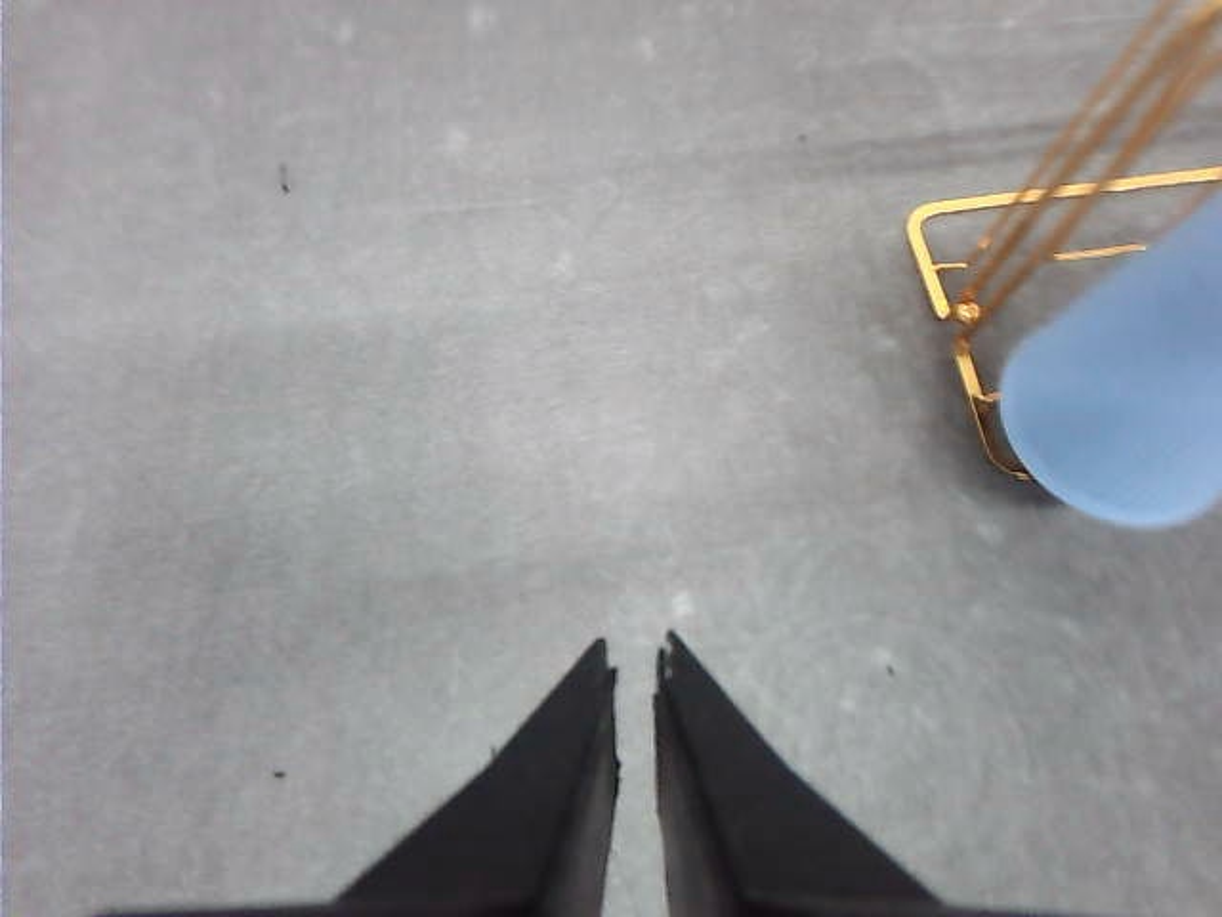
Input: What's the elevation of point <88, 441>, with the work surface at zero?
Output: 0.0 in
